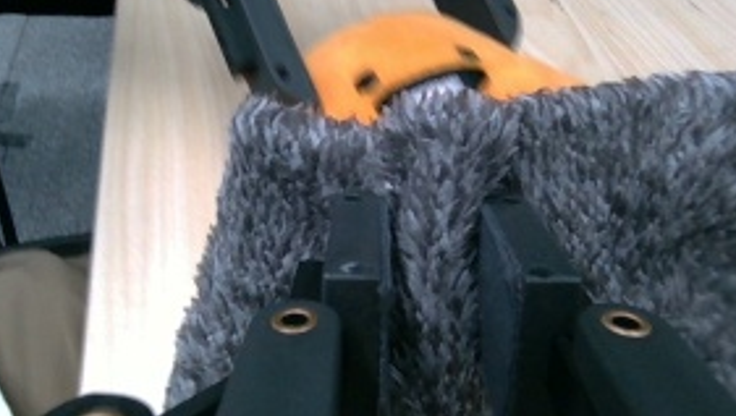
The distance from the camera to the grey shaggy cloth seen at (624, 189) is 9.5 cm.
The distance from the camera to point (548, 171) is 9.4 cm.
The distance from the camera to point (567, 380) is 7.1 cm.
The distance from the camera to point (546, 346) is 7.4 cm.
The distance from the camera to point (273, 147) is 9.1 cm.
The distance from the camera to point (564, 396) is 7.2 cm.
